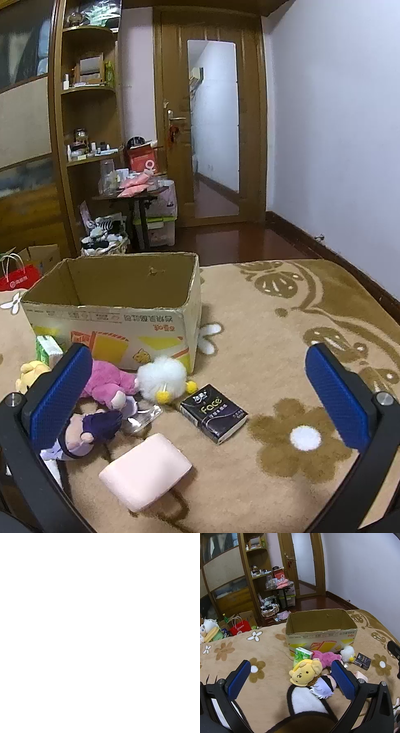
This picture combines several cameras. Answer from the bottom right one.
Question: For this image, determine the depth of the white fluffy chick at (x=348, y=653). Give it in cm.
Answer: Estimated at 28.7 centimeters.

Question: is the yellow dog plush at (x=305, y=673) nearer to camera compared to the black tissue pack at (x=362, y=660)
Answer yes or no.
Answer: Yes

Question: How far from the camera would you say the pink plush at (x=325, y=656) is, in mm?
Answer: Looks like 286 millimeters.

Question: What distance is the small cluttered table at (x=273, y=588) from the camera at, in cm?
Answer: I'd say 109.9 centimeters.

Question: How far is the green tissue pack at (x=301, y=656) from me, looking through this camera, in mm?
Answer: Close to 281 millimeters.

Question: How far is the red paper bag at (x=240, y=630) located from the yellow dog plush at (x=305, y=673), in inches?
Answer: Around 36.7 inches, point to point.

